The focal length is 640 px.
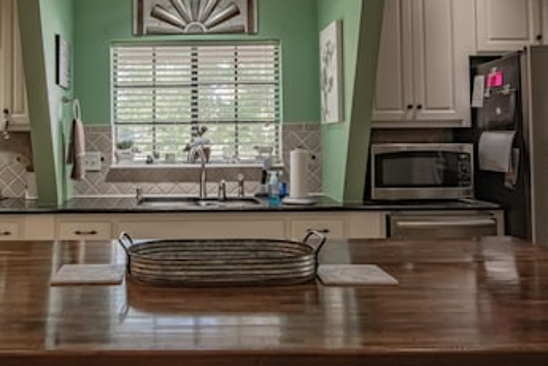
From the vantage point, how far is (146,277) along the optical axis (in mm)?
1578

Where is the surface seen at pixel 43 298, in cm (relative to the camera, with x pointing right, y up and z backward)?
(-53, -26, -141)

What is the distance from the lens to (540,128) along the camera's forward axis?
3560mm

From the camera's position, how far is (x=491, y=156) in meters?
3.87

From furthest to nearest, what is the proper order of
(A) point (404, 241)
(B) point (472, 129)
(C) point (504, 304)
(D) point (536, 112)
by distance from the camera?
(B) point (472, 129) > (D) point (536, 112) > (A) point (404, 241) > (C) point (504, 304)

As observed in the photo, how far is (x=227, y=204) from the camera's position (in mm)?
3901

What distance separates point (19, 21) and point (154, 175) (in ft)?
4.66

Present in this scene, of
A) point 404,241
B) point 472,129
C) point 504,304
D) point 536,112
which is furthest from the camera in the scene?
point 472,129

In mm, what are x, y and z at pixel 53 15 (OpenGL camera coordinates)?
(-1305, 990, -3668)

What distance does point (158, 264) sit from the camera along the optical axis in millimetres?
1581

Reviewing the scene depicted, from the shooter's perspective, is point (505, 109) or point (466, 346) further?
point (505, 109)

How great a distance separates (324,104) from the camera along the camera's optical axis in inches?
167

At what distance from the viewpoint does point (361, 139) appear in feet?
12.4

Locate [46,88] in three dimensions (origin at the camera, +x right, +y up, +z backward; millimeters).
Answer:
(-1279, 532, -3484)

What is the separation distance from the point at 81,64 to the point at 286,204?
1.74 metres

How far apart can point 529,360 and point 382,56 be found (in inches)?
125

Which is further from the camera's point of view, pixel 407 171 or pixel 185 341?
pixel 407 171

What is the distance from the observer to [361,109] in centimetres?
370

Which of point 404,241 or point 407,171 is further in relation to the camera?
point 407,171

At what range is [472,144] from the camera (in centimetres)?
412

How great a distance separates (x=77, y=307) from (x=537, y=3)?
3845 millimetres

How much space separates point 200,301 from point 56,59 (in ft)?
8.98

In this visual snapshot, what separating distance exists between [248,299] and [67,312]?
1.30 feet
